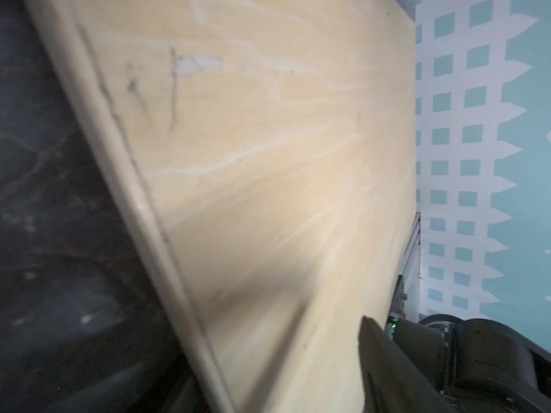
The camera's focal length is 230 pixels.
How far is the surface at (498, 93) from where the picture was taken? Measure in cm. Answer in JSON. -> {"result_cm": 35.9}
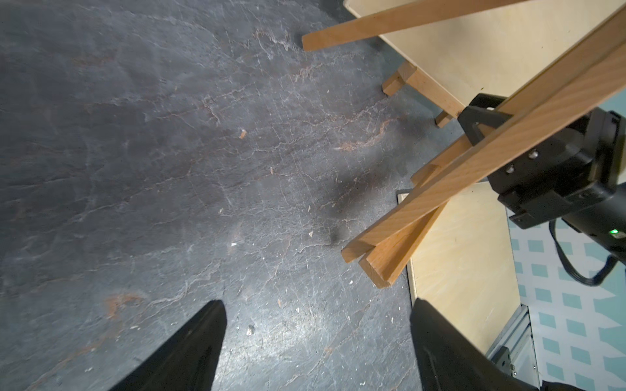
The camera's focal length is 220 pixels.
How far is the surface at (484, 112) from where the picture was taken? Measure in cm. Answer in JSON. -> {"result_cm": 19.3}
